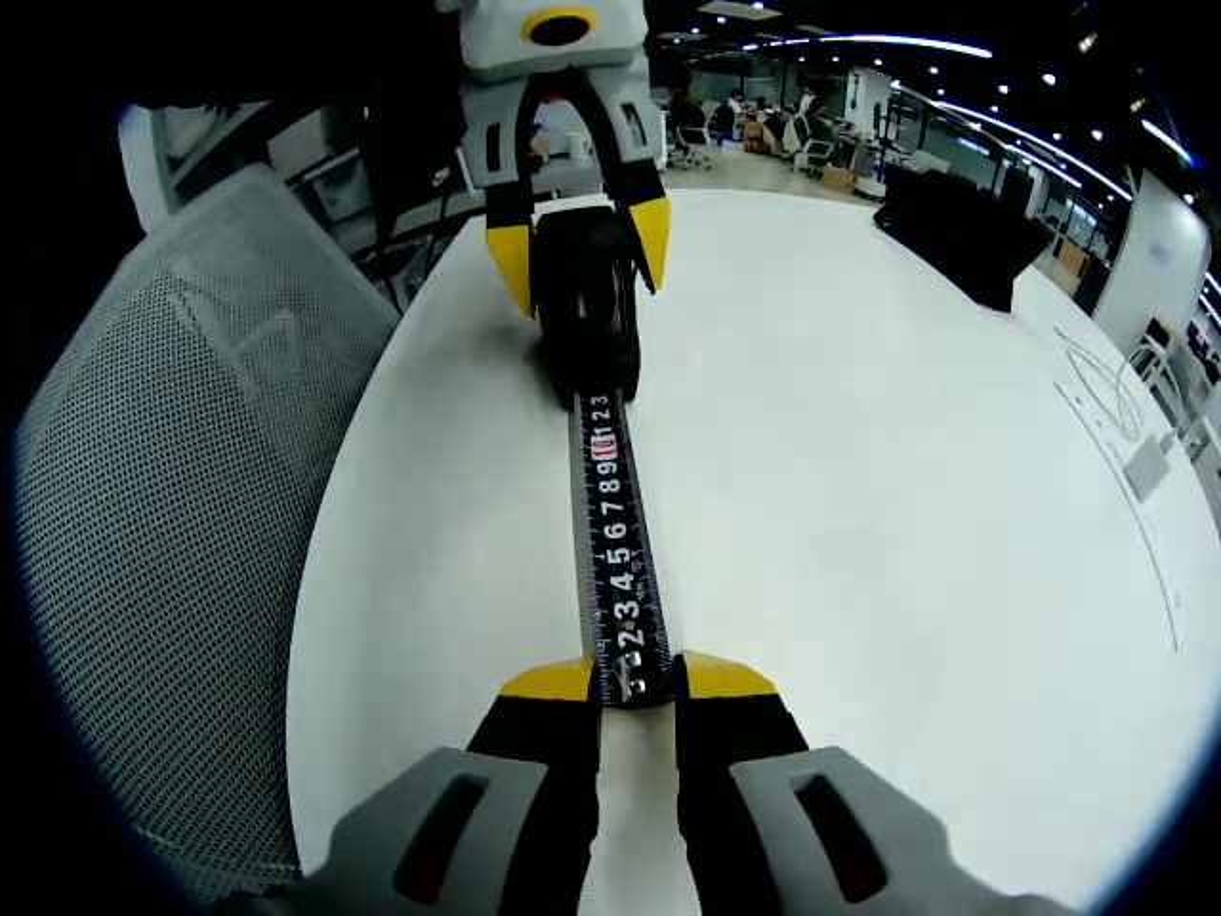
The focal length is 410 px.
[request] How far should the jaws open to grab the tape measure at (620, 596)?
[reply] 2.3 centimetres.
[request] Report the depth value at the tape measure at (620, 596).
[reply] 13.1 centimetres.
